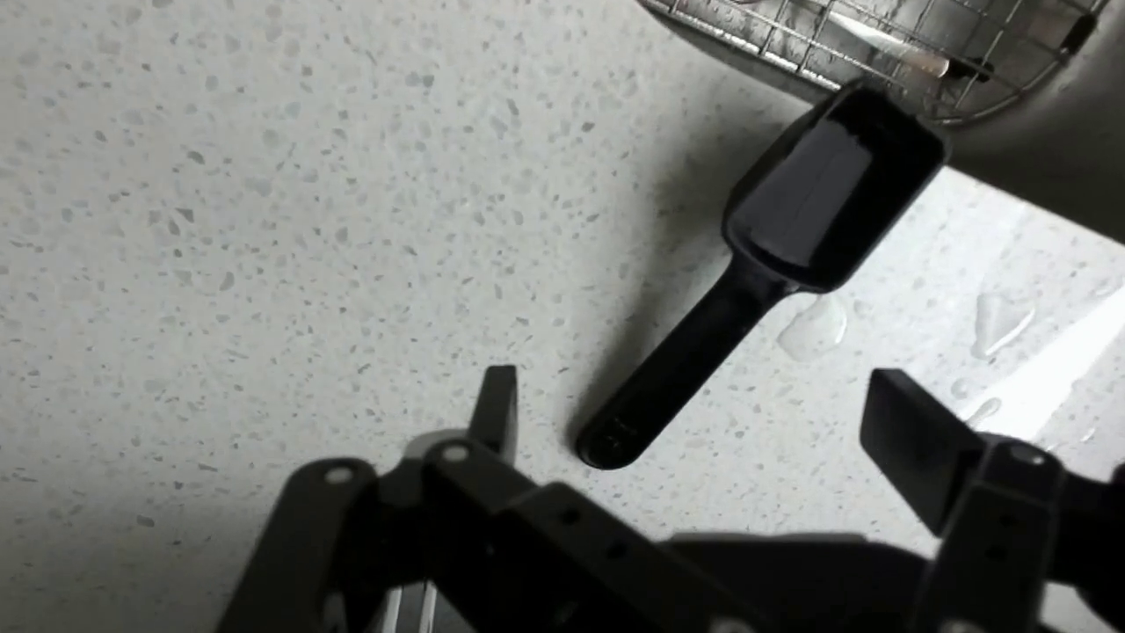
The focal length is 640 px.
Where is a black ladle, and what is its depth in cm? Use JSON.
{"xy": [826, 192], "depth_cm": 17.4}
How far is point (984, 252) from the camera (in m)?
0.22
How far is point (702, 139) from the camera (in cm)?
19.0
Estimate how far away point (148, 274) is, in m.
0.19
